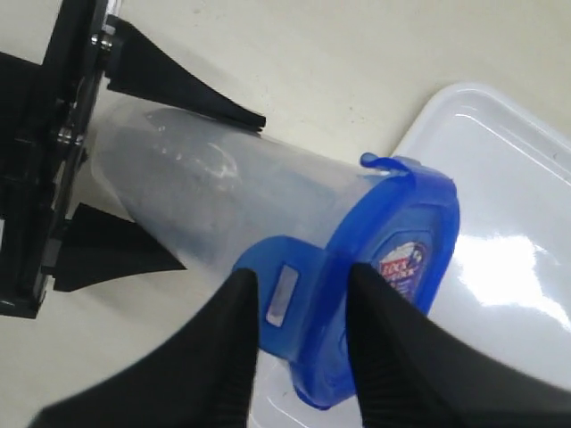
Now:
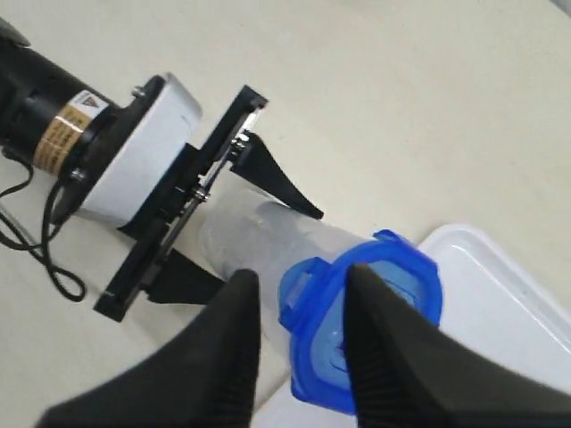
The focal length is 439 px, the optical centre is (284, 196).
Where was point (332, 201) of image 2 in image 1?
[286, 88]
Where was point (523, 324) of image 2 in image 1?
[554, 195]
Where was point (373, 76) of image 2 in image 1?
out of view
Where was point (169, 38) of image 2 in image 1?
out of view
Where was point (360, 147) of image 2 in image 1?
[311, 0]
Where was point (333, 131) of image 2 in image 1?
out of view
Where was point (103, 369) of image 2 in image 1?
[48, 362]
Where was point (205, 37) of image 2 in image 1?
out of view
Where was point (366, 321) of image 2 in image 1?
on the gripper
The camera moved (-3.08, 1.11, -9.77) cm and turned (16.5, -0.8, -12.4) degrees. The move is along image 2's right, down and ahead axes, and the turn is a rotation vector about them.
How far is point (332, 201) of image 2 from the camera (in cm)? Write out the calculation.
Same point in image 1: (286, 88)
Lens distortion: small
Without the rotation = (286, 88) rotated by (-16.5, 0.8, 12.4) degrees = (301, 219)
Disparity in x = 301 - 332 = -31 px
Pixels from centre = 301 - 284 = 17 px
Depth = (focal length × move right - pixels from centre × move ahead) / disparity = (439 × (-3.08) - 17 × (-9.77)) / (-31) = (-1352.12 - (-166.09)) / (-31) = -1186.03 / (-31) = 38.3 cm
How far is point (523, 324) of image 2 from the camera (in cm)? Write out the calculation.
Same point in image 1: (554, 195)
Lens distortion: small
Without the rotation = (554, 195) rotated by (-16.5, 0.8, 12.4) degrees = (559, 389)
Disparity in y = 389 - 324 = 65 px
Pixels from centre = 389 - 196 = 193 px
Depth = (focal length × move down - pixels from centre × move ahead) / disparity = (439 × 1.11 - 193 × (-9.77)) / 65 = (487.29 - (-1885.61)) / 65 = 2372.9 / 65 = 36.5 cm
